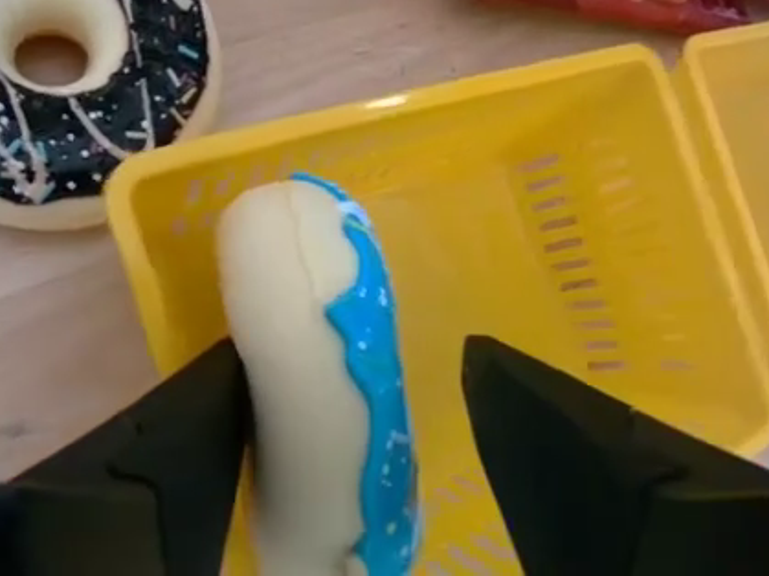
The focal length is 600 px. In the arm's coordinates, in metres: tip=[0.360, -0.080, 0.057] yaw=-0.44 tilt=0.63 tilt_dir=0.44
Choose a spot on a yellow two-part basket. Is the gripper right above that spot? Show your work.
Yellow two-part basket: at (588, 230)
Spot straight below the gripper: (353, 355)
Gap right in the image ≈ 0.104 m
Gap up in the image ≈ 0.036 m
Image right, in the arm's axes = (cos(yaw), sin(yaw)) = (cos(-0.44), sin(-0.44)) = (0.905, -0.426)
Image up, in the arm's axes = (-sin(yaw), cos(yaw)) = (0.426, 0.905)
Move = gap right * image right + gap up * image up = 0.104 * (0.905, -0.426) + 0.036 * (0.426, 0.905) = (0.109, -0.012) m
Target = tip + move = (0.360, -0.080) + (0.109, -0.012) = (0.469, -0.092) m
Distance to move = sqrt(0.109^2 + (-0.012)^2) = 0.110 m
Lined up (within 0.02 m)? 0.110 >= 0.02, so no
